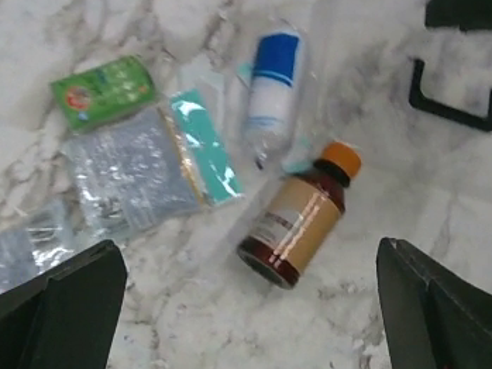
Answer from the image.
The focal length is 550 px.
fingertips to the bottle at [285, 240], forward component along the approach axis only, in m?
0.107 m
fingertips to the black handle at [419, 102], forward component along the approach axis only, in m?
0.223 m
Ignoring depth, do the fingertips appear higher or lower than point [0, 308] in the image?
higher
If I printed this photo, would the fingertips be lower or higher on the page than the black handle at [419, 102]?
lower
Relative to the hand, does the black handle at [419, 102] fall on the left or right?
right
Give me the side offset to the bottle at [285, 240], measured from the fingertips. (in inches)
right: 0.5 in
